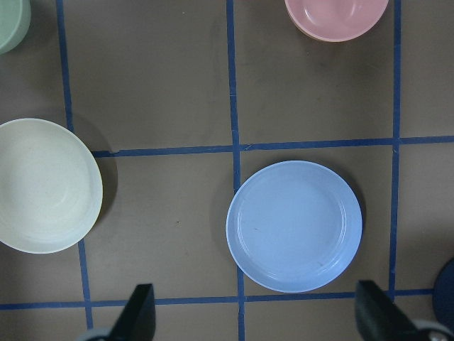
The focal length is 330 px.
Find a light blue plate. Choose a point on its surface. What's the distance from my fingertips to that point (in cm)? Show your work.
Where the fingertips would meet: at (252, 289), depth ≈ 16.0 cm
Light blue plate: at (295, 226), depth ≈ 49.9 cm
Ahead = object depth − fingertip depth = 49.9 − 16.0 = 33.9 cm
Right of the fingertips ≈ 8.9 cm
Down from the fingertips ≈ 2.7 cm
Distance = √(ahead² + right² + down²) = √(33.9² + 8.9² + 2.7²) = 35.2 cm
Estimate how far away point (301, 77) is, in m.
0.473
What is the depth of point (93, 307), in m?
0.523
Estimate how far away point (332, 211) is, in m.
0.494
